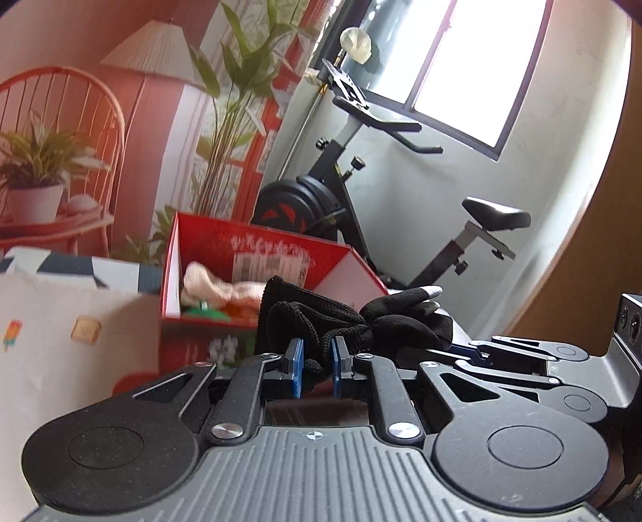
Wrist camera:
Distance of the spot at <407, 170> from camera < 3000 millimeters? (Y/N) Y
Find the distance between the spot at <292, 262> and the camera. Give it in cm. 51.0
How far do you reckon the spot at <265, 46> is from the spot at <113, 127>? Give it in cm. 45.4
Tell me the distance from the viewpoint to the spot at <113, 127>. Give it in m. 0.488
